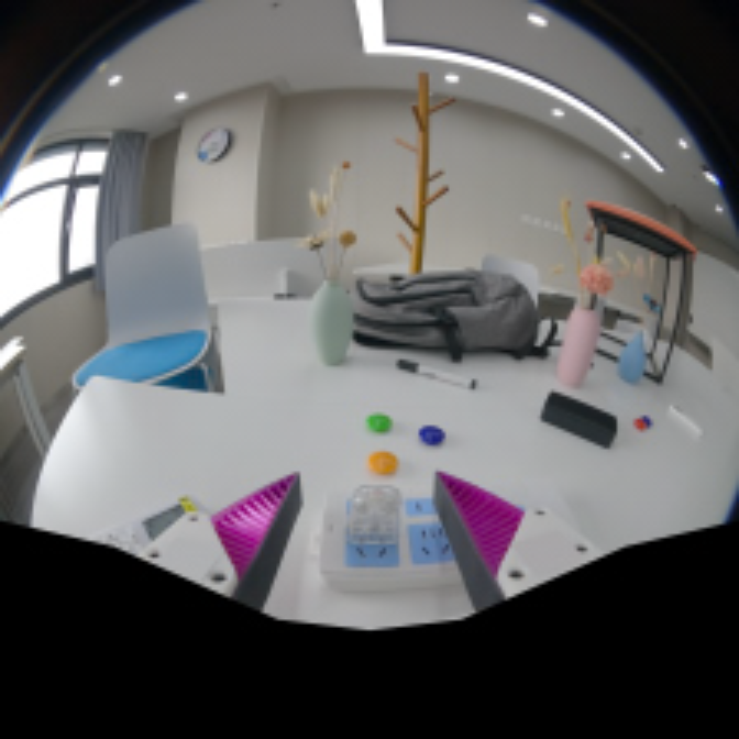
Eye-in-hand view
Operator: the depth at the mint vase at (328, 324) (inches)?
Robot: Its depth is about 18.8 in.
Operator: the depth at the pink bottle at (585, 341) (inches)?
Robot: Its depth is about 17.3 in.
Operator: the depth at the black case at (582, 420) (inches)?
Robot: Its depth is about 12.7 in.
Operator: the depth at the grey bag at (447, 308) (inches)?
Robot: Its depth is about 22.0 in.
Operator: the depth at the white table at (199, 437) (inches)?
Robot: Its depth is about 11.9 in.
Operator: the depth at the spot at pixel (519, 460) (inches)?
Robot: Its depth is about 11.8 in.
